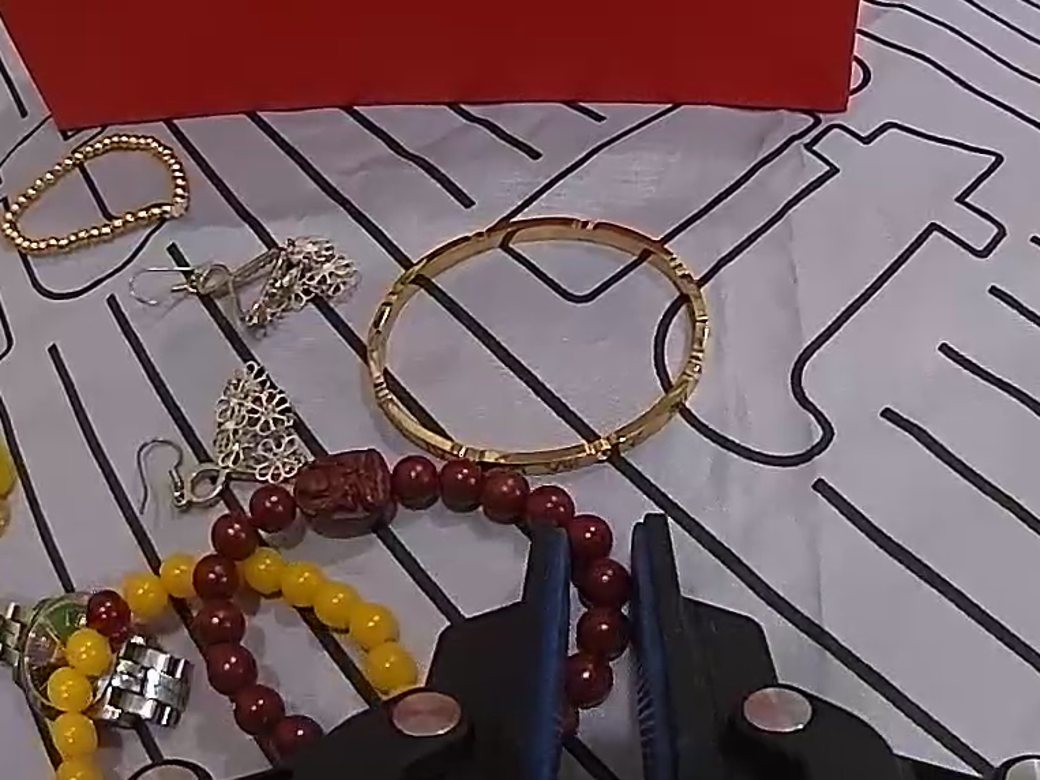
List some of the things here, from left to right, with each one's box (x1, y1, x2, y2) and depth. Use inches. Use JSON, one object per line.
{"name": "silver earring", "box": [129, 235, 358, 331], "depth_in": 6.6}
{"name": "dark red bead bracelet", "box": [188, 449, 632, 760], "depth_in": 5.2}

